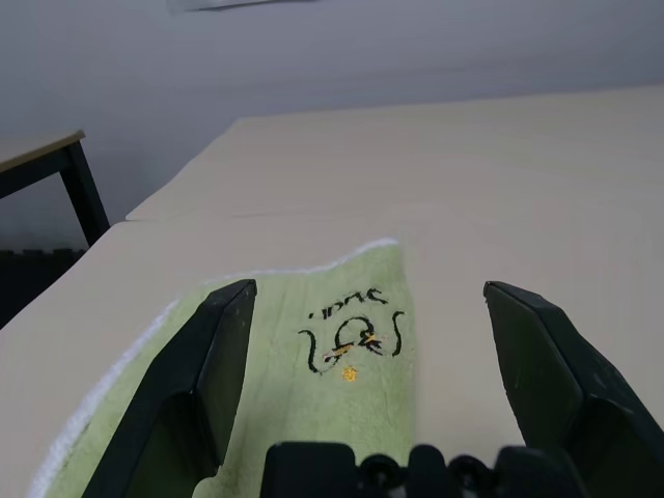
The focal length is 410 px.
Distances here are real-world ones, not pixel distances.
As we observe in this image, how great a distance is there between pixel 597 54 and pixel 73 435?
105.8 cm

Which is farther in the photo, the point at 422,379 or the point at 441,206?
the point at 441,206

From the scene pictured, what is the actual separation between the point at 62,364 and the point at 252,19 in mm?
913

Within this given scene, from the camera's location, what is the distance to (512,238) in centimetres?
38.7

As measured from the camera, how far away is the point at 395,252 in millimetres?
385

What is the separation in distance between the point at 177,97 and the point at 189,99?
0.035 m

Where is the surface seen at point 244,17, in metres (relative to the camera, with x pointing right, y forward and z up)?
(-0.208, 0.955, 0.558)

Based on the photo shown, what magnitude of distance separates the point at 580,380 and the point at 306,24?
3.347 ft

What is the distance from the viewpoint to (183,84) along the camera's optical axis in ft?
3.555

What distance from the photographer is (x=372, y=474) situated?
0.062m

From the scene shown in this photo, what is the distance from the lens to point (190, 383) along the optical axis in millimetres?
75

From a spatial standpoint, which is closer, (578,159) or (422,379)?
(422,379)

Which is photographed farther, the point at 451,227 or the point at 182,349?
the point at 451,227

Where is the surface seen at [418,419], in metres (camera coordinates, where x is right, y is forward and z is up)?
(0.045, 0.218, -0.087)

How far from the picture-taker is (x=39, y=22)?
3.459 feet

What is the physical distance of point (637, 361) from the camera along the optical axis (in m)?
0.237

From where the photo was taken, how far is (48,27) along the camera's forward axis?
1058 mm

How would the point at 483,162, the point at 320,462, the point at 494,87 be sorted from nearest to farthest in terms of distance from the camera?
the point at 320,462 → the point at 483,162 → the point at 494,87

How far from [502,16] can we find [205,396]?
98.7cm

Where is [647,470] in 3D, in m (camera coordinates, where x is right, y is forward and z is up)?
(0.051, 0.067, -0.035)

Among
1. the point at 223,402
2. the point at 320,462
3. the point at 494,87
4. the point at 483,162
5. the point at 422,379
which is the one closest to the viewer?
the point at 320,462

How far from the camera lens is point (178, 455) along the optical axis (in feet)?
0.249

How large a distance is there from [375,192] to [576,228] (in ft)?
0.761
